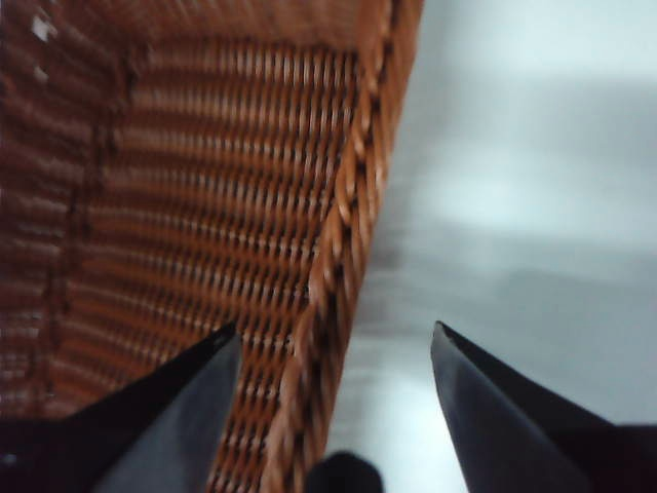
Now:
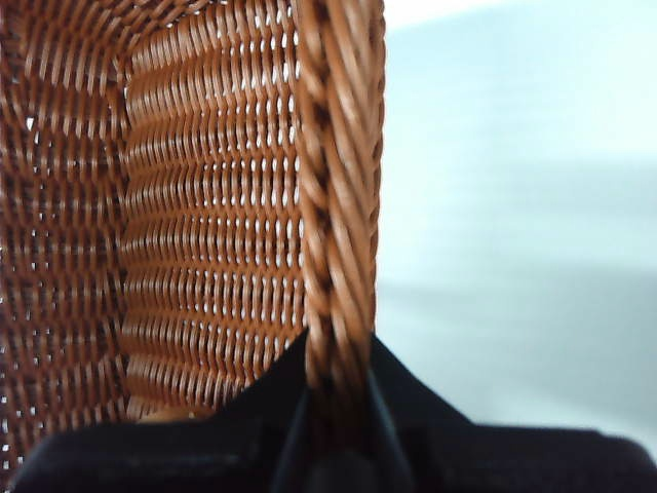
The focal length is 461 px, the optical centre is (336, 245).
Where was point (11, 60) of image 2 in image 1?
out of view
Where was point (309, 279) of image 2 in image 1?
moved
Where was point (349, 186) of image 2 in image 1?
moved
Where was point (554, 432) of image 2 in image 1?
on the gripper
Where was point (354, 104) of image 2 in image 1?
moved
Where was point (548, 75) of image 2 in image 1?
out of view
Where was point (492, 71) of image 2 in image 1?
out of view
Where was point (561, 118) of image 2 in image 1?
out of view
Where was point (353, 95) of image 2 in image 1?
moved
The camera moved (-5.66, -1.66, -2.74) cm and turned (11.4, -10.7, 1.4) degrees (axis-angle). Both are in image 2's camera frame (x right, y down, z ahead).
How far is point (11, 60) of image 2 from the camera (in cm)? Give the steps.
Same point in image 1: out of view, so can't triangulate
Estimated depth ≈ 22.3 cm
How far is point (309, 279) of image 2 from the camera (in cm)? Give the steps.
Same point in image 1: it moved, so can't triangulate
Estimated depth ≈ 9.9 cm
